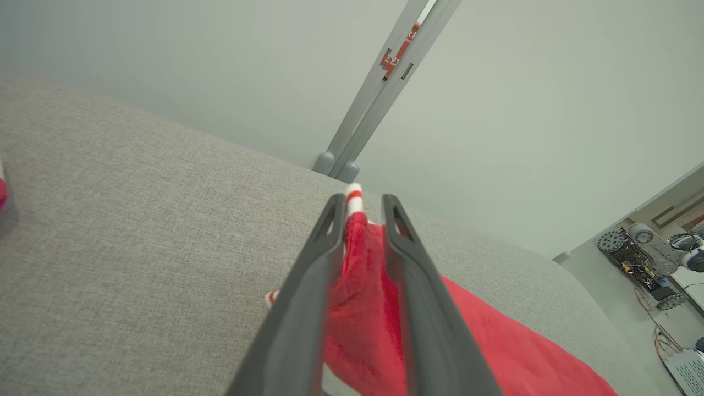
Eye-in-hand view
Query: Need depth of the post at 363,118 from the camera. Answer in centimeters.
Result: 60 centimeters from the camera.
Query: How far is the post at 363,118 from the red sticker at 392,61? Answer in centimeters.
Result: I'd say 13 centimeters.
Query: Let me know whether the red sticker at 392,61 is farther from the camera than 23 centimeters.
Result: yes
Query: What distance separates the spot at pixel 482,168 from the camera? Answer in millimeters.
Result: The camera is 717 millimeters from the spot at pixel 482,168.
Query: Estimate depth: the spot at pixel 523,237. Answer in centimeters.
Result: The camera is 93 centimeters from the spot at pixel 523,237.
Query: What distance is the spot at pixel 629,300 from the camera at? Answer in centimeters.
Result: Depth: 179 centimeters.
